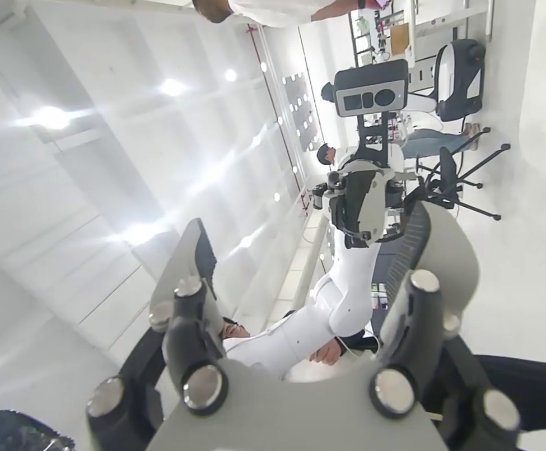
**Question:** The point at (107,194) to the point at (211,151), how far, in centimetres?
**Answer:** 194.8 cm.

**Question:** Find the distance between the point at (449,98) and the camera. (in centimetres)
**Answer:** 219.1 cm.

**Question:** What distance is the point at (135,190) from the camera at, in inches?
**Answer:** 168.9 in.

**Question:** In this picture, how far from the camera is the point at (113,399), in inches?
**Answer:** 2.9 in.

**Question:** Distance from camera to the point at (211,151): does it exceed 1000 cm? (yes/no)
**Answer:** No.

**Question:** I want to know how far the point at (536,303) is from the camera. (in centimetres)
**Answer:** 161.7 cm.

